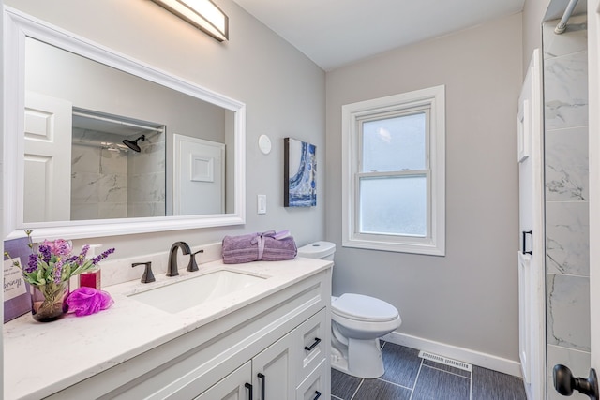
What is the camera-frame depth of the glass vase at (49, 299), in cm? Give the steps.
Edges: (49, 285), (49, 321)
Actual size parallel to the image plane ≈ 10.6 cm
Apparent size = 321 − 285 = 36 px
Focal length ≈ 280 px
Depth = focal length × actual size / apparent size = 280 × 10.6 / 36 = 82.4 cm
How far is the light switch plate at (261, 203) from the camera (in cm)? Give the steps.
Edges: (261, 194), (261, 214)
Actual size parallel to the image plane ≈ 13.2 cm
Apparent size = 214 − 194 = 20 px
Depth = focal length × actual size / apparent size = 280 × 13.2 / 20 = 184.8 cm
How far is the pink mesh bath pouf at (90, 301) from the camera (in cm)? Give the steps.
Edges: (66, 305), (111, 296)
Actual size parallel to the image plane ≈ 13.8 cm
Apparent size = √((111 − 66)² + (305 − 296)²) = 46 px
Depth = focal length × actual size / apparent size = 280 × 13.8 / 46 = 84.0 cm
